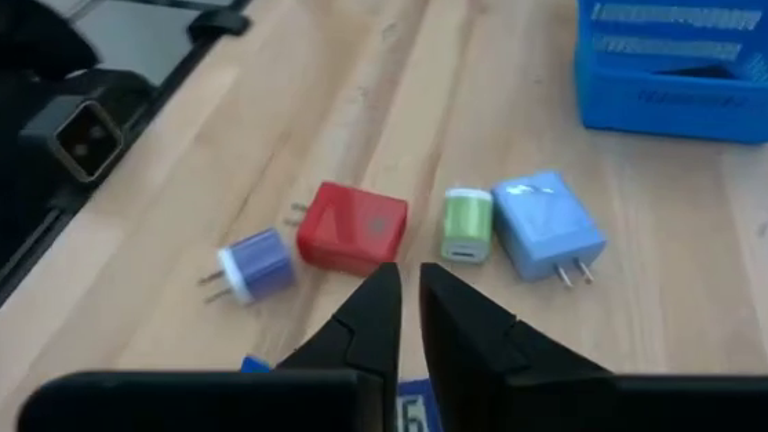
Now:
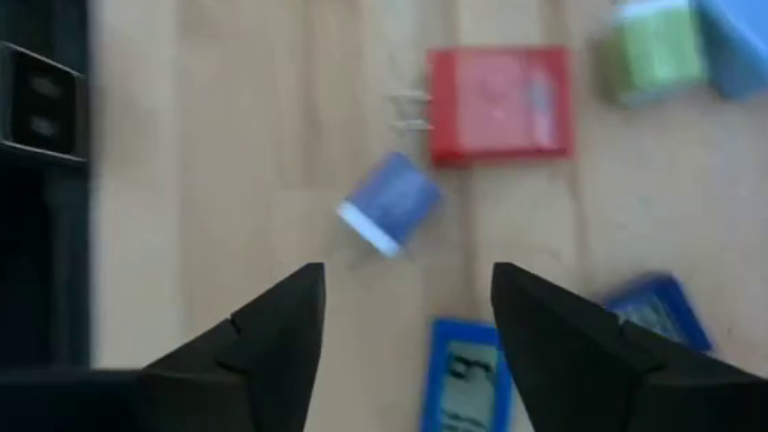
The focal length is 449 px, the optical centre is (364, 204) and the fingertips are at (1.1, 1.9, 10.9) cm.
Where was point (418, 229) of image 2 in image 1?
[272, 297]
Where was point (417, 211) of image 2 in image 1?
[270, 273]
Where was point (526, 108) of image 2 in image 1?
[368, 229]
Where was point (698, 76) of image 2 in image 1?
[484, 239]
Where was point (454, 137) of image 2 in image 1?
[313, 232]
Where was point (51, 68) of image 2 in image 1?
[104, 120]
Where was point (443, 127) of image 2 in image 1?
[308, 224]
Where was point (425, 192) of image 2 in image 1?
[281, 262]
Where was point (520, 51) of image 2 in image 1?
[379, 196]
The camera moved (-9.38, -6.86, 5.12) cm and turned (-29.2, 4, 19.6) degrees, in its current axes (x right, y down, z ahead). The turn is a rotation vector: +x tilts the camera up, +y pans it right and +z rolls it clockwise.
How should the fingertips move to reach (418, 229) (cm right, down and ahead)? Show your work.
Match in image 1: (272, 297)
Lens distortion: small
Without the rotation = (272, 297) rotated by (29.2, -4, -19.6) degrees = (235, 99)
Disparity in x = 235 − 418 = -183 px
Pixels from centre = 235 − 364 = -129 px
Depth = (focal length × move right − pixels from centre × move ahead) / disparity = (449 × (-9.38) − (-129) × 5.12) / (-183) = (-4211.62 − (-660.48)) / (-183) = -3551.14 / (-183) = 19.4 cm
Right of the camera = (x − centre x) × depth / focal length = (418 − 364) × 19.4 / 449 = 2.3 cm
Down from the camera = (y − centre y) × depth / focal length = (229 − 204) × 19.4 / 449 = 1.1 cm
From the fingertips = (right, down, depth) − fingertips = (2.3, 1.1, 19.4) − (1.1, 1.9, 10.9) = (1.2, -0.8, 8.5) cm
If I closed now, would that point be between the fingertips? no
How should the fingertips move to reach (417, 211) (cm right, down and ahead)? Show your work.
Match in image 1: (270, 273)
Lens distortion: small
Without the rotation = (270, 273) rotated by (29.2, -4, -19.6) degrees = (222, 77)
Disparity in x = 222 − 417 = -195 px
Pixels from centre = 222 − 364 = -142 px
Depth = (focal length × move right − pixels from centre × move ahead) / disparity = (449 × (-9.38) − (-142) × 5.12) / (-195) = (-4211.62 − (-727.04)) / (-195) = -3484.58 / (-195) = 17.9 cm
Right of the camera = (x − centre x) × depth / focal length = (417 − 364) × 17.9 / 449 = 2.1 cm
Down from the camera = (y − centre y) × depth / focal length = (211 − 204) × 17.9 / 449 = 0.3 cm
From the fingertips = (right, down, depth) − fingertips = (2.1, 0.3, 17.9) − (1.1, 1.9, 10.9) = (1.0, -1.6, 7.0) cm
If I closed now, would that point be between the fingertips? no
